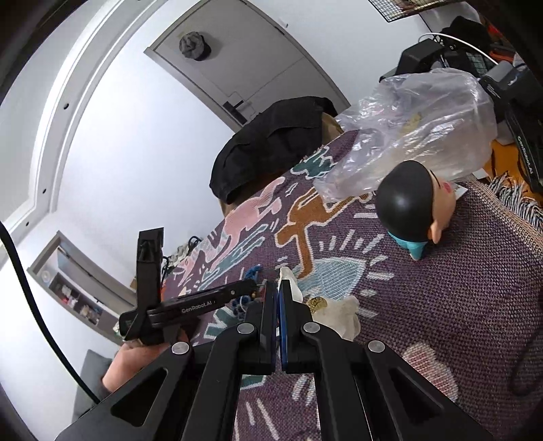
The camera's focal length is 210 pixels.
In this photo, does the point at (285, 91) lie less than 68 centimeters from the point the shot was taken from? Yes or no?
no
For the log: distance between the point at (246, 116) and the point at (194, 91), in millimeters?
492 millimeters
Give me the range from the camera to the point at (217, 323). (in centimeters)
33.0 centimeters
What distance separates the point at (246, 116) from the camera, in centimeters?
146.4 centimeters
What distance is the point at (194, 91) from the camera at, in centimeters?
128.4 centimeters
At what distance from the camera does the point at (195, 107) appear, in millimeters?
1379 millimeters
